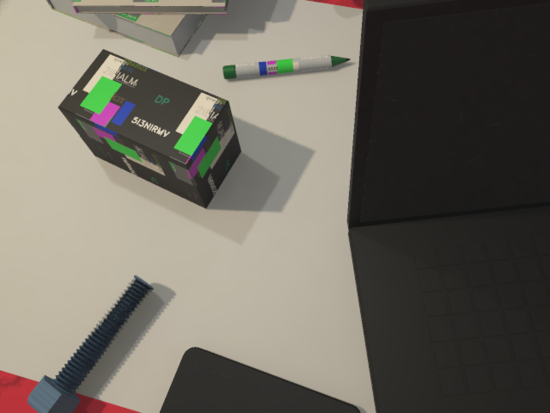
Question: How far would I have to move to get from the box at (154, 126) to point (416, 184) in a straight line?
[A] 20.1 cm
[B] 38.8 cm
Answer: A

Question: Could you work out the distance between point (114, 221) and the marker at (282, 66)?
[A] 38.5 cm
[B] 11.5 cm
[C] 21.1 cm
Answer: C

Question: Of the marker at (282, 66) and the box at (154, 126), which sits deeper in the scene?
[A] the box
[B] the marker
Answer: B

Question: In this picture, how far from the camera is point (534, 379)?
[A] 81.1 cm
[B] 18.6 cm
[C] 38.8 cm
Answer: C

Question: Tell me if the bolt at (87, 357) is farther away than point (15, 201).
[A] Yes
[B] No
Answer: B

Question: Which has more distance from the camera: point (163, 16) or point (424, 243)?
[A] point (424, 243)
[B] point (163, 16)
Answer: B

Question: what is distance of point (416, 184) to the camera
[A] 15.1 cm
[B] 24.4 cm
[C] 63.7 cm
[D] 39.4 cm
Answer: D

